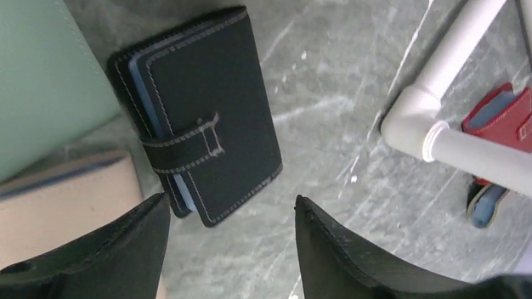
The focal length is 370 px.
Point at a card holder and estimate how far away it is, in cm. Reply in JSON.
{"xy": [185, 76], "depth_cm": 17.3}
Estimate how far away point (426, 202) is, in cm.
40.7
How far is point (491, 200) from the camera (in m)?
0.429
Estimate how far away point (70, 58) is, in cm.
15.0
